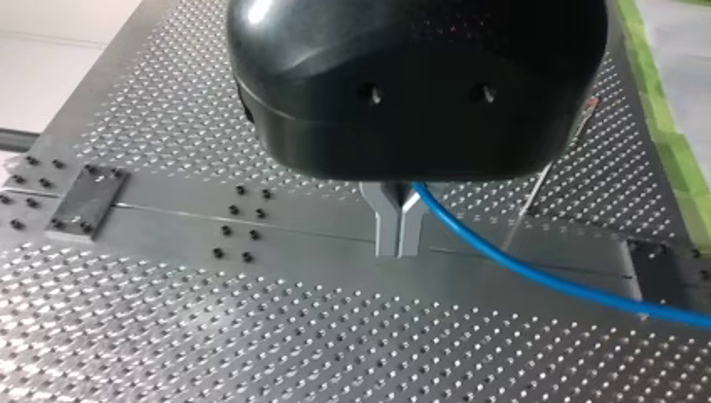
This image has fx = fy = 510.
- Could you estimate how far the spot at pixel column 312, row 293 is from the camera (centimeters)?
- roughly 51.2 centimeters
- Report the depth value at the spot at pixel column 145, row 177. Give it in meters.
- roughly 0.590 meters
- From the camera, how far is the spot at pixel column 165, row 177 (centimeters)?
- roughly 59.2 centimeters
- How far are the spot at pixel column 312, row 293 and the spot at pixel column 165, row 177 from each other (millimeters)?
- roughly 231 millimeters
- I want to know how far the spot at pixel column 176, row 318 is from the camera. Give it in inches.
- roughly 19.0 inches
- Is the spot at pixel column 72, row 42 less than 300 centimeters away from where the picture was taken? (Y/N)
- Y
